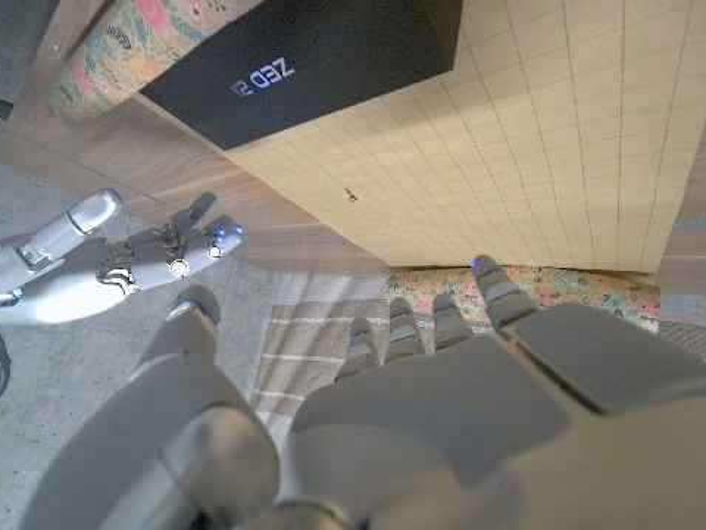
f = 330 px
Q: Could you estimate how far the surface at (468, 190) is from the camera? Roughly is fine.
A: 15 inches.
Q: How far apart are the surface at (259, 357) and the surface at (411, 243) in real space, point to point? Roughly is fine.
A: 26 inches.
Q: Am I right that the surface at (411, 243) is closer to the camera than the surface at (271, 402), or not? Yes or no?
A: Yes.
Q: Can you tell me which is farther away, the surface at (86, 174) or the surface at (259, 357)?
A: The surface at (259, 357).
